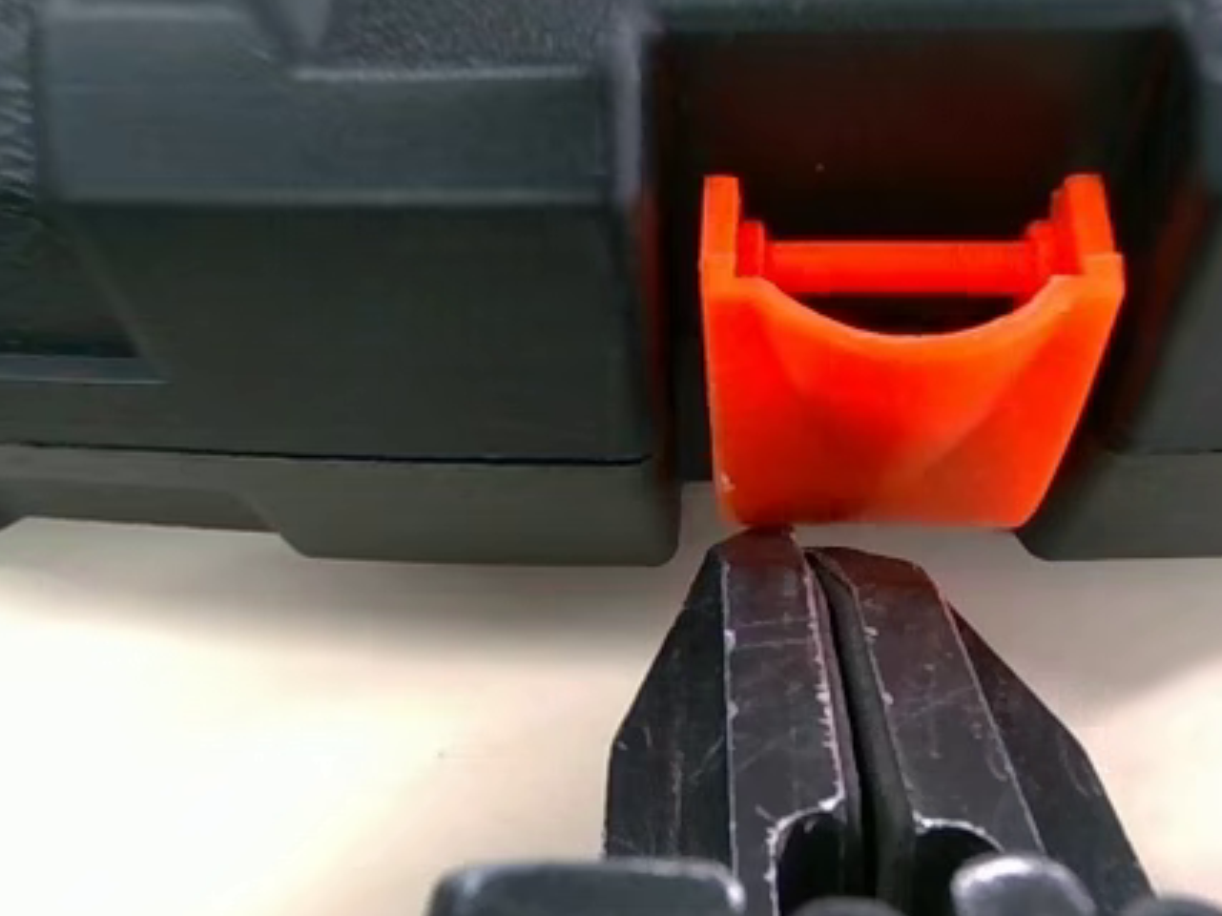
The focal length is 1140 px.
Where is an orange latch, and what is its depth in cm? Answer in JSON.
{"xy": [908, 387], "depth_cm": 7.2}
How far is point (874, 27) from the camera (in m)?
0.065
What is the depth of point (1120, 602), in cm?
10.9
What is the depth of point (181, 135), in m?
0.064
